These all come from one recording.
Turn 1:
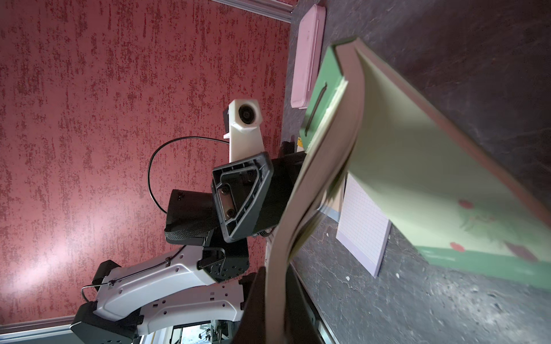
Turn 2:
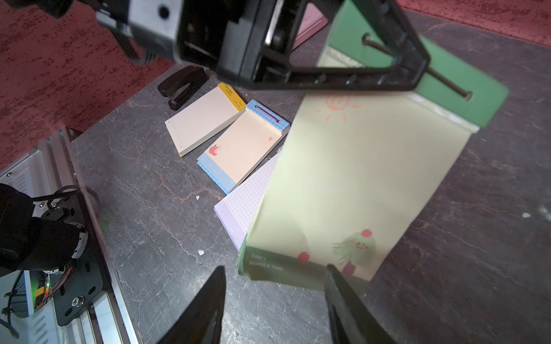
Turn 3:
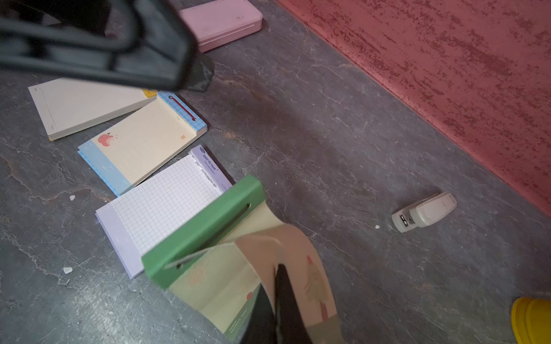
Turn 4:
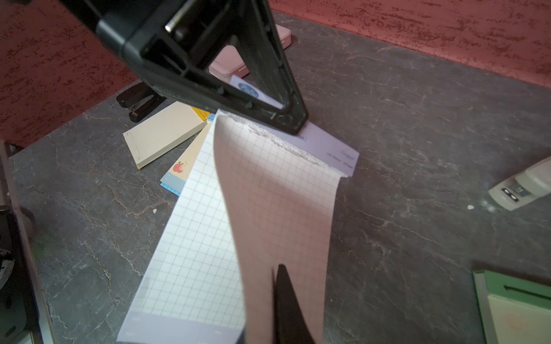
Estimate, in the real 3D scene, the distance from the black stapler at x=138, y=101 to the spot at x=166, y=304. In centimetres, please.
38.5cm.
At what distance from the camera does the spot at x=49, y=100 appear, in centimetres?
42.7cm.
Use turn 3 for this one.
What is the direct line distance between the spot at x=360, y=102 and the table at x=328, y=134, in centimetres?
12.2cm.
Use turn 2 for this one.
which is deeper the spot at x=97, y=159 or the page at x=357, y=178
The spot at x=97, y=159.
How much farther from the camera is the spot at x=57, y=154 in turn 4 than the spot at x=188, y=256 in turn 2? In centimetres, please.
9.4cm.
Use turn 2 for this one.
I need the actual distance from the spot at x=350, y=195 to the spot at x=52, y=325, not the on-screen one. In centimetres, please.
41.8cm.
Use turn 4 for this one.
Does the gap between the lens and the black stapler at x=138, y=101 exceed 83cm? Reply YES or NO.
NO.
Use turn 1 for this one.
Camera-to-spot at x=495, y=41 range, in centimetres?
16.4cm.
